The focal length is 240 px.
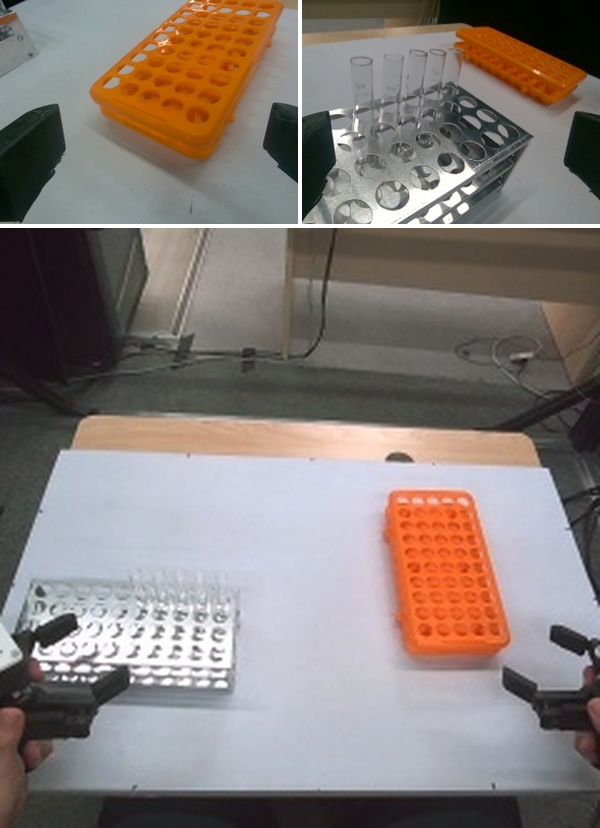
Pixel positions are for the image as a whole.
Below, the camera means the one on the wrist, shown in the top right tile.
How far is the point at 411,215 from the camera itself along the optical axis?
12.4cm

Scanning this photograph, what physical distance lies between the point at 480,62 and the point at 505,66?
0.050 metres

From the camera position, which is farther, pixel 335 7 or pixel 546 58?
pixel 335 7

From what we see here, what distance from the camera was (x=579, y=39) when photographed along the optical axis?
1151 millimetres

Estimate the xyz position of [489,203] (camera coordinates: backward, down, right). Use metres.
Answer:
(-0.232, 0.089, 0.037)

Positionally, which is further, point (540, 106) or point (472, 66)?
point (472, 66)

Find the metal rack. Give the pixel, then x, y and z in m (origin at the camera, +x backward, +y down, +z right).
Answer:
[423, 169], at (-0.148, 0.036, -0.018)

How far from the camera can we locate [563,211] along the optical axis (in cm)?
25.1

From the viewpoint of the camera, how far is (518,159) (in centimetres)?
22.0

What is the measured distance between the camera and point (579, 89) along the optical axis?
53.3 cm

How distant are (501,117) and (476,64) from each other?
0.967 feet

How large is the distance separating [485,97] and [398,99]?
9.35 inches

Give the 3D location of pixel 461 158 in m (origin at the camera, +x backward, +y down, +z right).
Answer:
(-0.166, 0.032, 0.007)

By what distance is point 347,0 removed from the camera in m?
1.481

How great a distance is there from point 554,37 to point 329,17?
135.6 centimetres

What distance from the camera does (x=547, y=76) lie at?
16.21 inches

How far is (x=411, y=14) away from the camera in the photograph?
6.155 feet
